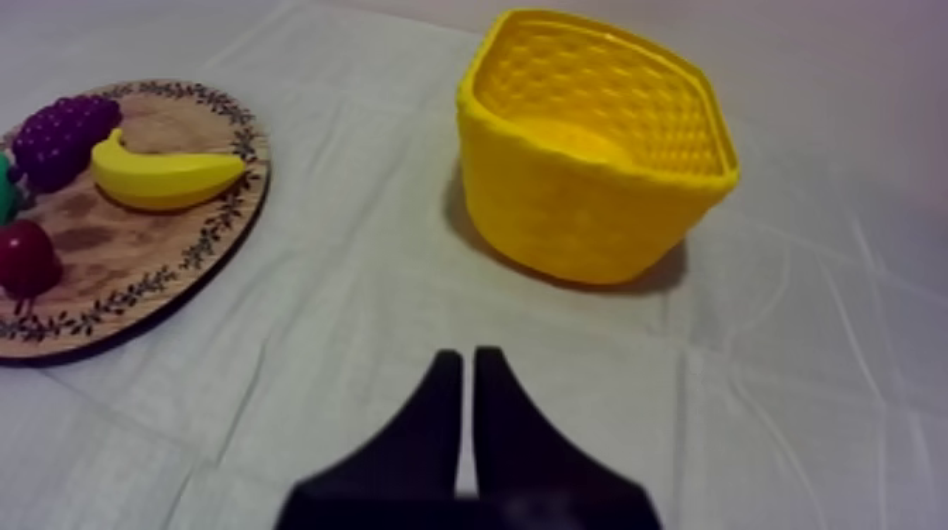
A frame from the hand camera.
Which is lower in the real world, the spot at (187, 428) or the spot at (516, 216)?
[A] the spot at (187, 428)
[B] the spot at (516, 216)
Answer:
A
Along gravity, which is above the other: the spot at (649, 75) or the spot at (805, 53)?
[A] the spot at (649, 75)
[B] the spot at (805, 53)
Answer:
B
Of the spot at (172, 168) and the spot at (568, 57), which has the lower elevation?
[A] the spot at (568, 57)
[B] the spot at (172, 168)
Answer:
B
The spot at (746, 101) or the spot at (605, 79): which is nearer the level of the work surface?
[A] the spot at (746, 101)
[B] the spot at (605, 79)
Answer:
A
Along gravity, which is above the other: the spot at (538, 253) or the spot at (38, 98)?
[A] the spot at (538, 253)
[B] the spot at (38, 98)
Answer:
A
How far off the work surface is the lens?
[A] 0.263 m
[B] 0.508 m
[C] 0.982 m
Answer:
A
